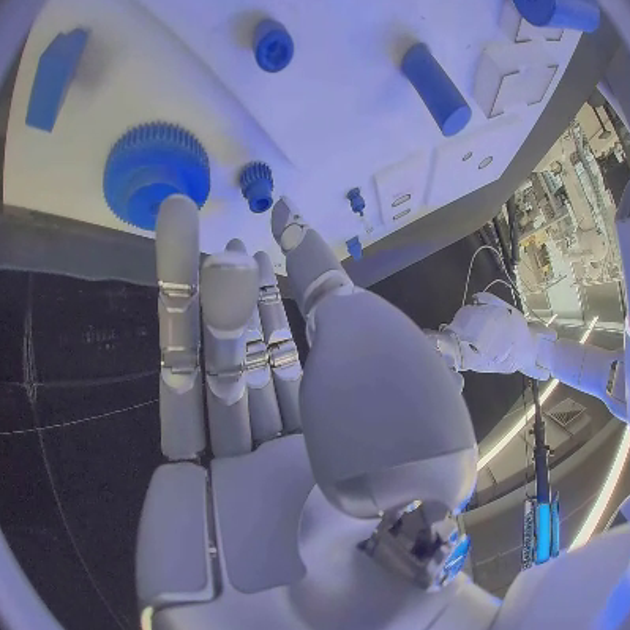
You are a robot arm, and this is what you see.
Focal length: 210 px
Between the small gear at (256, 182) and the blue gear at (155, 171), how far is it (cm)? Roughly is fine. Around 6 cm.
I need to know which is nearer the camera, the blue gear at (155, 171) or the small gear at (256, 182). The blue gear.
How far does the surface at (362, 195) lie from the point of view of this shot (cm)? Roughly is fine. Around 20 cm.
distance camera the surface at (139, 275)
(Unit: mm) Around 173 mm.
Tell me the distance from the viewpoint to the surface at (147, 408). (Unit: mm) Around 503 mm.
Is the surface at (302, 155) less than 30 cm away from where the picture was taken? Yes.
